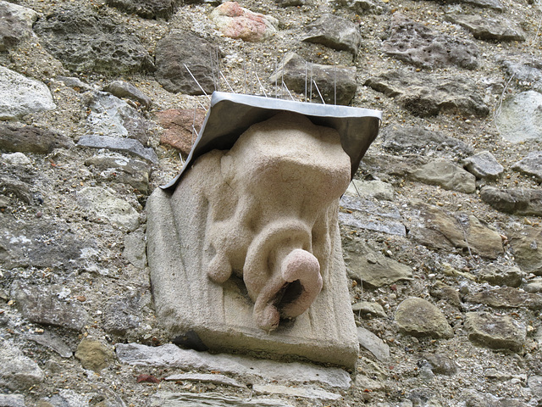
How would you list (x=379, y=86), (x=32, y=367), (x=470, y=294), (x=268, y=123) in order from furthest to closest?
(x=379, y=86) > (x=470, y=294) > (x=268, y=123) > (x=32, y=367)

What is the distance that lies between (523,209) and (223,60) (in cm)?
150

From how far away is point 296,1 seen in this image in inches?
154

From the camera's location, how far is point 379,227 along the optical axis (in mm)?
2902

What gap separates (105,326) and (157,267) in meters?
0.26

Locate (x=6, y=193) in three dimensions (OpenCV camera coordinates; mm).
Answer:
(-843, -31, 2354)

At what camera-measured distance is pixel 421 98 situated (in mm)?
3492

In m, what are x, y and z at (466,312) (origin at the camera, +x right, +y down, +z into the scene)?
(0.70, 0.39, 2.65)

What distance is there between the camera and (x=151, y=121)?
9.71ft

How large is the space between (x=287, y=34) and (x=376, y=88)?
545 mm

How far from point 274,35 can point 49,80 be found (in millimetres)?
1232

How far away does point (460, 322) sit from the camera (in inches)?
103

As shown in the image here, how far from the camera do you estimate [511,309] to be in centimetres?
269

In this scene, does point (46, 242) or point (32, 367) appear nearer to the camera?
point (32, 367)

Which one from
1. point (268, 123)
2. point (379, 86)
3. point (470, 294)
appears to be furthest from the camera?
point (379, 86)

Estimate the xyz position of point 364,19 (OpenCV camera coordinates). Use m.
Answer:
(0.50, -0.98, 3.95)

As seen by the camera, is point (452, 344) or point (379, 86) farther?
point (379, 86)

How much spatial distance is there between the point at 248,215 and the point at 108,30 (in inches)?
59.6

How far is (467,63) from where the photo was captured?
3.79 m

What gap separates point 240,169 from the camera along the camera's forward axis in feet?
7.19

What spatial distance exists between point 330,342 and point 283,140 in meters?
0.63

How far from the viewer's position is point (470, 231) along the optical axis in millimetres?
2984
